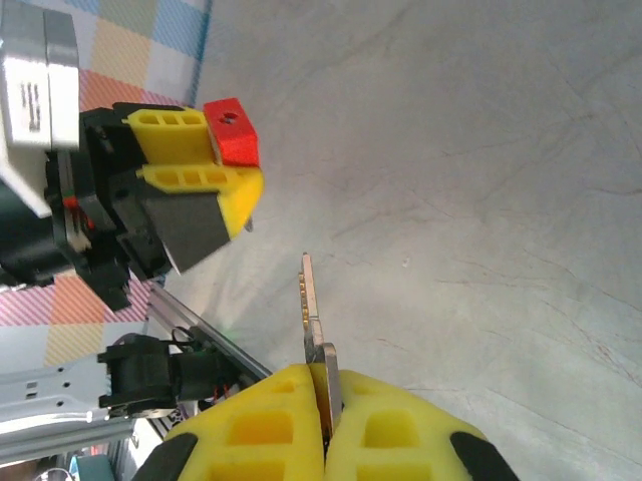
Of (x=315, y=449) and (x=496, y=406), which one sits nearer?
(x=315, y=449)

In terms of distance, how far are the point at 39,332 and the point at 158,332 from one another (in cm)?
19.2

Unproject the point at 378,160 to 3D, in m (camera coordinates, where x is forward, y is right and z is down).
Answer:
(0.362, 0.057, -0.074)

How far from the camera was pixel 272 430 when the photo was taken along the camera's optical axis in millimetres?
72

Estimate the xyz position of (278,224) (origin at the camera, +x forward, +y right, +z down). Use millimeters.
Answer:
(471, -45, -20)

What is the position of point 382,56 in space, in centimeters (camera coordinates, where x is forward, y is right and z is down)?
(37.1, 6.3, -17.6)

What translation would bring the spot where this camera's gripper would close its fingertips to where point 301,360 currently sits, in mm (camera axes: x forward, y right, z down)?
(322, -17, 90)

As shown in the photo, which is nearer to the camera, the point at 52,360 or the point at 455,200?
the point at 455,200

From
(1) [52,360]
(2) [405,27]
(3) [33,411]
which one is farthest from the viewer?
(1) [52,360]

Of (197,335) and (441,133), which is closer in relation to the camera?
(441,133)

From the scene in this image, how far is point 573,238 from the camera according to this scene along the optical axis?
0.238 metres

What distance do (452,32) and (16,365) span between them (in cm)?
79.6

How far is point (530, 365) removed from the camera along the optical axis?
249 mm

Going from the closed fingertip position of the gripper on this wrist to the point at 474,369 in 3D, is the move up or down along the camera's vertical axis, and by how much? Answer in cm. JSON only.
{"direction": "down", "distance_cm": 5.4}

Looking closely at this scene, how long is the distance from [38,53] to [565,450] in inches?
12.67

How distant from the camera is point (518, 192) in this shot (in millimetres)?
265

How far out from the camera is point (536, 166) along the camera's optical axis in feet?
0.847

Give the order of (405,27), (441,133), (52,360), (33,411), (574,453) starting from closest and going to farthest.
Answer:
1. (574,453)
2. (441,133)
3. (405,27)
4. (33,411)
5. (52,360)

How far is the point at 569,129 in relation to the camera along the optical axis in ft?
0.806

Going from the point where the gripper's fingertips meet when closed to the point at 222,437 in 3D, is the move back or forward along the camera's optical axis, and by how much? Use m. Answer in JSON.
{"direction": "back", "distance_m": 0.030}

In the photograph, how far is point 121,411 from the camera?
0.424 m

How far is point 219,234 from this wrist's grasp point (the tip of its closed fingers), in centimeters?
13.5

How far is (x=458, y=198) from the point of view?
29.8cm

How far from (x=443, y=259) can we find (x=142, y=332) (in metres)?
0.674

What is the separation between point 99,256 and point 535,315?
253 millimetres

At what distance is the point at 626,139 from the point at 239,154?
21.9cm

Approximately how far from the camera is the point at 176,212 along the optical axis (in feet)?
0.611
